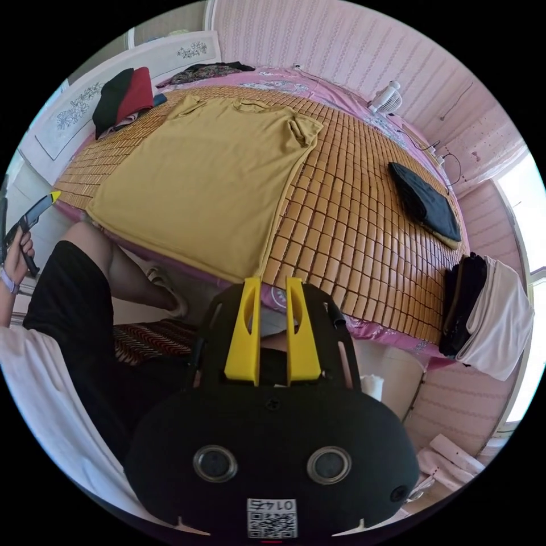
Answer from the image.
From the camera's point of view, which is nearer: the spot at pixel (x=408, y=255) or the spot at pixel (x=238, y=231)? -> spot at pixel (x=238, y=231)
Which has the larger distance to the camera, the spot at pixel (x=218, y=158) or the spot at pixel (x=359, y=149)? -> spot at pixel (x=359, y=149)
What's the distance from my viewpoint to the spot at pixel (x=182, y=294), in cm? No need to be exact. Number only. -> 68
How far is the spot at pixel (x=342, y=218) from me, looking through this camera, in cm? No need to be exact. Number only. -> 27
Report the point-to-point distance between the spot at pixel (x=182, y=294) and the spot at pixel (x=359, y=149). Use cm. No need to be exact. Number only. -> 90
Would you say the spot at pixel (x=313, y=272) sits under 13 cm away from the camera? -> No
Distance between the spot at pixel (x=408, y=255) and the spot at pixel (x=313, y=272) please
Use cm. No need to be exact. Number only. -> 25
